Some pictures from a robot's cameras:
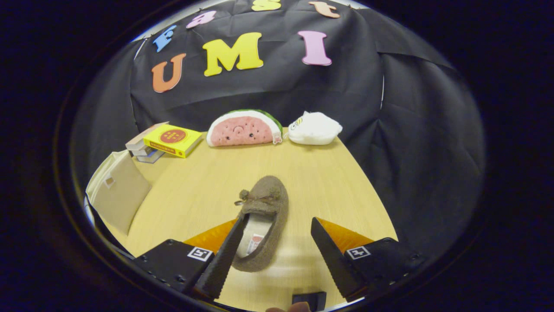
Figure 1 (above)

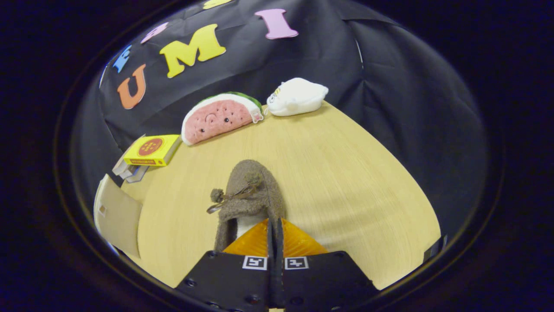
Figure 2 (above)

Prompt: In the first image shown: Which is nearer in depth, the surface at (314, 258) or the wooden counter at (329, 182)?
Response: the surface at (314, 258)

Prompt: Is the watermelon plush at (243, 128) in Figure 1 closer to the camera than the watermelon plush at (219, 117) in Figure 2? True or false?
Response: false

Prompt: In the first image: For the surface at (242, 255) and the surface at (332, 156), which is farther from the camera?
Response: the surface at (332, 156)

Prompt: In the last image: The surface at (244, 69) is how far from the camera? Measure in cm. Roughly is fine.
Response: 54cm

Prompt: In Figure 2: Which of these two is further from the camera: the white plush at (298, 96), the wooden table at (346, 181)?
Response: the white plush

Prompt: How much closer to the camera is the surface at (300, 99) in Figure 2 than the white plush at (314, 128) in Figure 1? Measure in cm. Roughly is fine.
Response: 11cm

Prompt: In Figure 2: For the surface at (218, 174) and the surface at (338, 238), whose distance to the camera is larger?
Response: the surface at (218, 174)

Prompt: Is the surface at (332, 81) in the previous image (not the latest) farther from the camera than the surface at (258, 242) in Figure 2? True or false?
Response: true

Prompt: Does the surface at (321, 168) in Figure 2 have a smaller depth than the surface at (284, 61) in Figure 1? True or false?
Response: true

